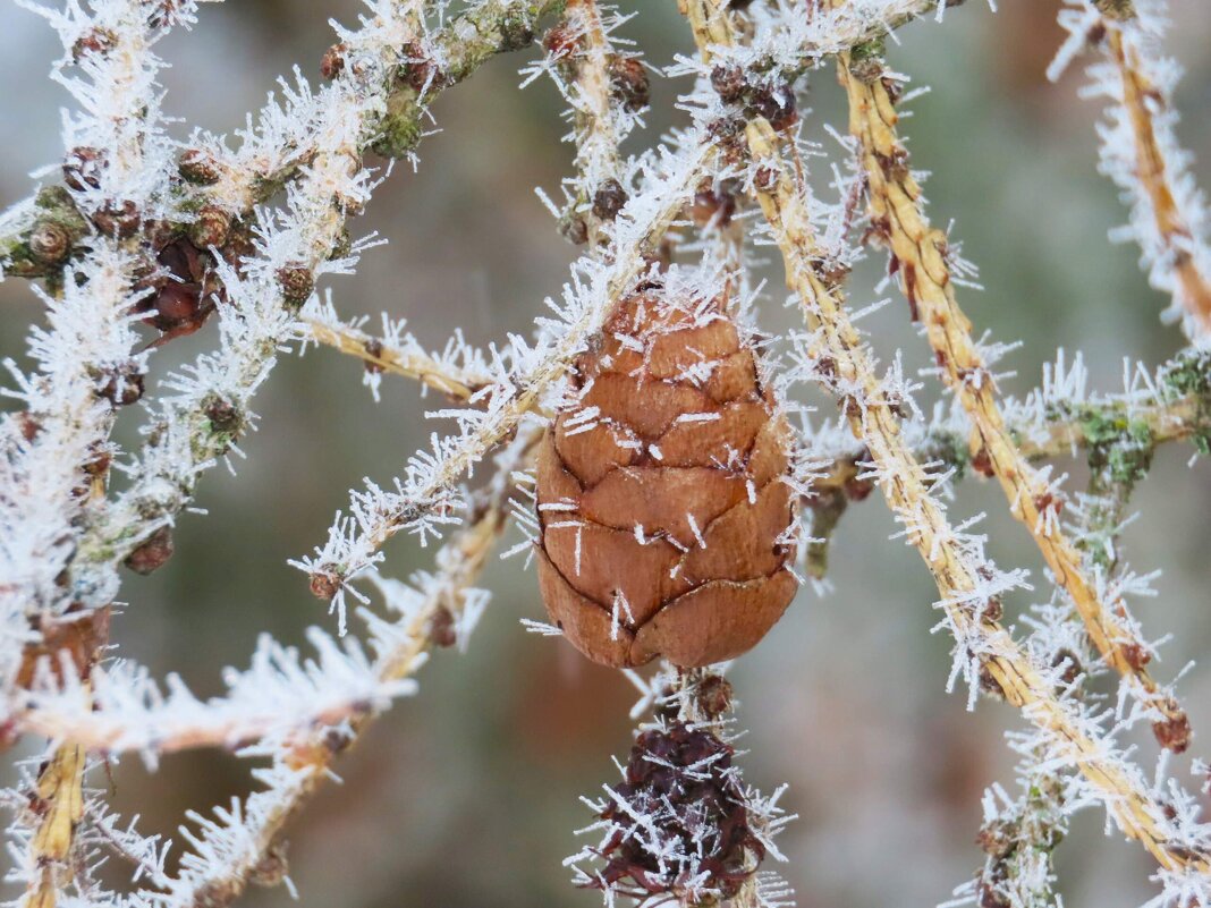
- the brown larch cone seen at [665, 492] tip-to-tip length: 2.6 cm.
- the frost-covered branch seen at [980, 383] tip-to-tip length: 5.6 cm.
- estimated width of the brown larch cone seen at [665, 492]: 1.8 cm.
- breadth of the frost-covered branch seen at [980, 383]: 0.3 cm.
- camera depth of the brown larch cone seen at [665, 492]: 10.9 cm.
